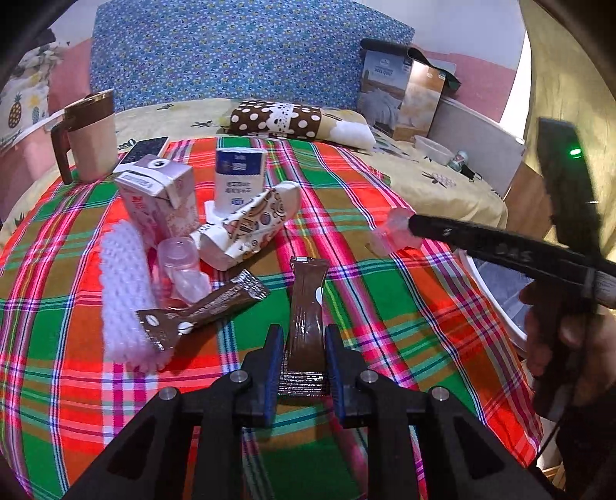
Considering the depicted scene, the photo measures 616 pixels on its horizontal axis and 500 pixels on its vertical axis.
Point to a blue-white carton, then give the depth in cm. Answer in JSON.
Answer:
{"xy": [239, 177], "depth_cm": 17.8}

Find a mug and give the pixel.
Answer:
(89, 134)

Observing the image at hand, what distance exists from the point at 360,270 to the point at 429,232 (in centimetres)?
6.8

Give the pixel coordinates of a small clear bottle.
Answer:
(180, 262)

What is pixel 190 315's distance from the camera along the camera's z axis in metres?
0.123

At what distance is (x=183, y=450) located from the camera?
5.1 cm

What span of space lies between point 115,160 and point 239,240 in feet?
0.998

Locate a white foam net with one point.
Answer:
(123, 292)

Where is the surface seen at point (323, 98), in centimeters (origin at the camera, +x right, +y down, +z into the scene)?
(11.1, -104.7, 117.1)

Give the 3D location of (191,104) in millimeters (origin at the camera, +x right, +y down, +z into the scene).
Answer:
(-568, -824, 871)

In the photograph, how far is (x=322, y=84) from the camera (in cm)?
109.4

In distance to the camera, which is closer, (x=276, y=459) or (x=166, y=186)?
(x=276, y=459)

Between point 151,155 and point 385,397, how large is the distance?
0.200 metres

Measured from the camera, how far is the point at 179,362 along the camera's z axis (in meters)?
0.120

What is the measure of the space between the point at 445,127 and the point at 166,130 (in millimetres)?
1415

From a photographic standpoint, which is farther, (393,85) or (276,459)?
(393,85)

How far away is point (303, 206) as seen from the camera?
0.821 feet

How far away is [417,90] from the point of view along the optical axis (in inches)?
33.70

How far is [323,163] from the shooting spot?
34.4cm

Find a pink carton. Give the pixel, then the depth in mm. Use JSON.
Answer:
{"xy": [158, 196], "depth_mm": 117}

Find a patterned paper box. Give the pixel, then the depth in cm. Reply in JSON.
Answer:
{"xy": [250, 227], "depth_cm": 16.7}

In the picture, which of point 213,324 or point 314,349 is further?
point 213,324

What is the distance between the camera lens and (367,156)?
0.699 metres
